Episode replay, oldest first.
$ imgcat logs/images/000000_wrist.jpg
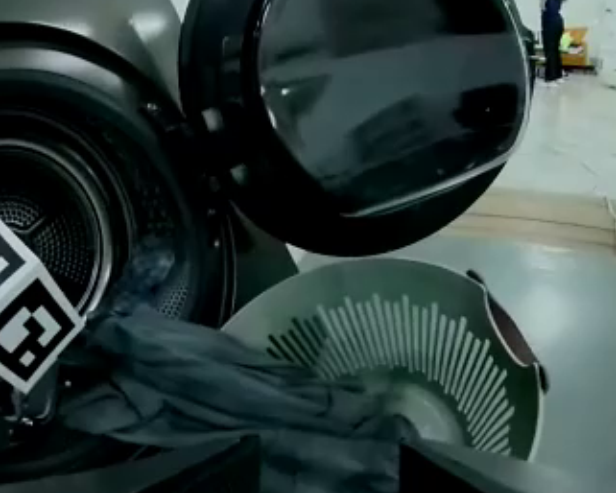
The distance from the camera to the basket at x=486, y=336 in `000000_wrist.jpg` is 26.7 centimeters.
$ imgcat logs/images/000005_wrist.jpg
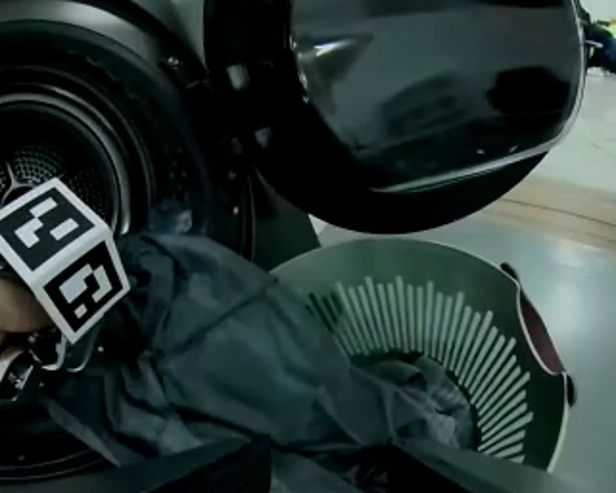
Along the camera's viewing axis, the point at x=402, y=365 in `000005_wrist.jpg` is 40.8 centimeters out.
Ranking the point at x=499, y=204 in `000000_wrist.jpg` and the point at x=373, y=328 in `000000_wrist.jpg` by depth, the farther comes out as the point at x=499, y=204 in `000000_wrist.jpg`.
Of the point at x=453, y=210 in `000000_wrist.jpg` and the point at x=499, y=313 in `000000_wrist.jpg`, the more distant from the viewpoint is the point at x=453, y=210 in `000000_wrist.jpg`.
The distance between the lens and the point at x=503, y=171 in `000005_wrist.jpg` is 37.1 centimeters.
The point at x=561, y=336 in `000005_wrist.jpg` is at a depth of 40.2 centimeters.
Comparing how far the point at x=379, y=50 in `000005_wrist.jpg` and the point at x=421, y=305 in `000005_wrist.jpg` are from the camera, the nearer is the point at x=379, y=50 in `000005_wrist.jpg`.
